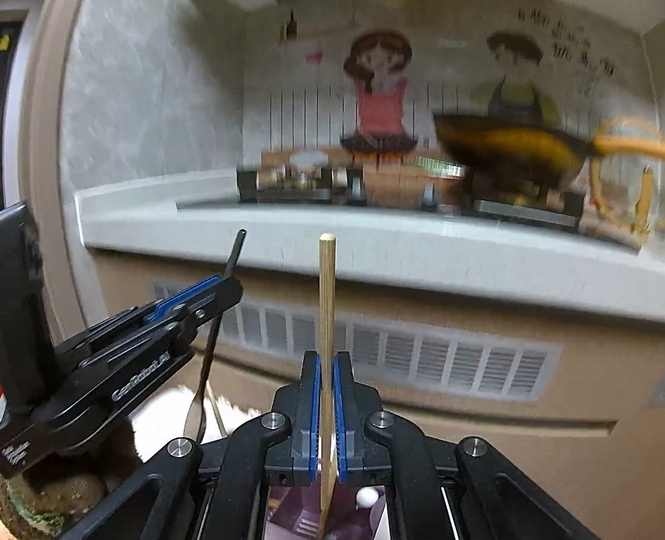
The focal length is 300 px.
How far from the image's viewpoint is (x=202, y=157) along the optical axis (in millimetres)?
772

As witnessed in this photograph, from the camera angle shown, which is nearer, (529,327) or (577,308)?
(577,308)

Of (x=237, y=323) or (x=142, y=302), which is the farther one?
(x=142, y=302)

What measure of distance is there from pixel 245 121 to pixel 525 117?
0.861 metres

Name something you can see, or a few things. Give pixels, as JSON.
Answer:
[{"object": "wooden chopstick", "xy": [327, 320]}, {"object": "purple holder", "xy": [327, 533]}]

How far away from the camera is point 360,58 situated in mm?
724

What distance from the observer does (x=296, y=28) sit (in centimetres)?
74.4

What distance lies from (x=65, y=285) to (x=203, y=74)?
0.670 metres

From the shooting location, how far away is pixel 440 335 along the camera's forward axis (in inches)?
11.61

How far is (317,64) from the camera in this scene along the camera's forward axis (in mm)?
770

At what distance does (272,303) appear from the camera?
0.357 m

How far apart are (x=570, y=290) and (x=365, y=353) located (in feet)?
0.749

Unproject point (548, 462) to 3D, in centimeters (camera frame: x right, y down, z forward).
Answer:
(30.9, 26.7, 28.1)

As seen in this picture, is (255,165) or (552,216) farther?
(255,165)

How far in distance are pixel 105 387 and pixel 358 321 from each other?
265 mm

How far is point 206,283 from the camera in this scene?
0.185m

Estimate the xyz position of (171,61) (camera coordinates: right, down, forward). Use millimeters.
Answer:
(-413, -547, 570)

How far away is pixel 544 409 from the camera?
0.270 metres
